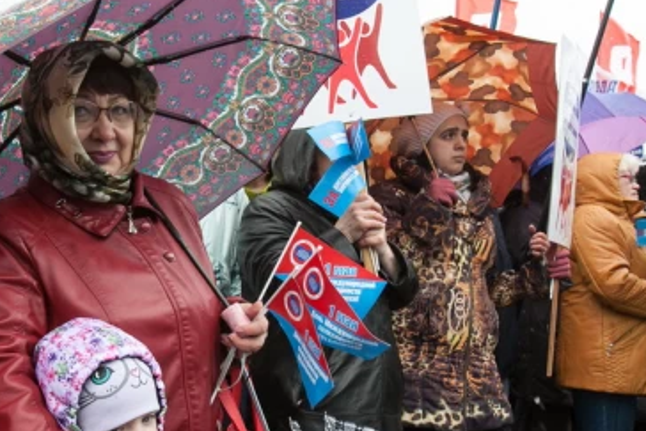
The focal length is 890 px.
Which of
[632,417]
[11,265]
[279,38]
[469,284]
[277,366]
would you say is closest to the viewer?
[11,265]

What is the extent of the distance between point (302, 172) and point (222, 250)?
1200 mm

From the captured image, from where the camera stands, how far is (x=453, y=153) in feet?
12.9

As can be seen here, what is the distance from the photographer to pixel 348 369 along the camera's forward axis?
305cm

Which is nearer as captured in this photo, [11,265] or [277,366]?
[11,265]

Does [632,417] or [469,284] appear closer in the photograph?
[469,284]

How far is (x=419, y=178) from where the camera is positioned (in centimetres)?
386

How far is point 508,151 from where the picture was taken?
4.57 m

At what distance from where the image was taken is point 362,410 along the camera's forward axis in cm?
304

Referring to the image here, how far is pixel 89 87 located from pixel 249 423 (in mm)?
1093

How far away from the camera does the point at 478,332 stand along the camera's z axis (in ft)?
12.1

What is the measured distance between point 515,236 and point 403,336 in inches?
64.5

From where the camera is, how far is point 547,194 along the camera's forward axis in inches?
206

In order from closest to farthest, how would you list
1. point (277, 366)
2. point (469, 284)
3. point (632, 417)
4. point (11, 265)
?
point (11, 265) → point (277, 366) → point (469, 284) → point (632, 417)

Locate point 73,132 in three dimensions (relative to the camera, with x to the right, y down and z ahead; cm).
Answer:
(-57, -19, 199)

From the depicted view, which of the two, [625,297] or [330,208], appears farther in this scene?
[625,297]

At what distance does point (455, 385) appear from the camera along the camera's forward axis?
3577mm

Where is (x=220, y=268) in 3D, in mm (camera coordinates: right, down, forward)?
(-494, 258, 4281)

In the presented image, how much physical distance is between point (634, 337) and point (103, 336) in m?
3.29

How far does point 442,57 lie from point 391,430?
194cm

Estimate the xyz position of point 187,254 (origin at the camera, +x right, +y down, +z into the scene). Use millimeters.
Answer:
(-337, 96, 2186)

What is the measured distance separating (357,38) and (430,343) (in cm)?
125

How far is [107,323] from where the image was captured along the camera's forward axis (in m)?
1.87
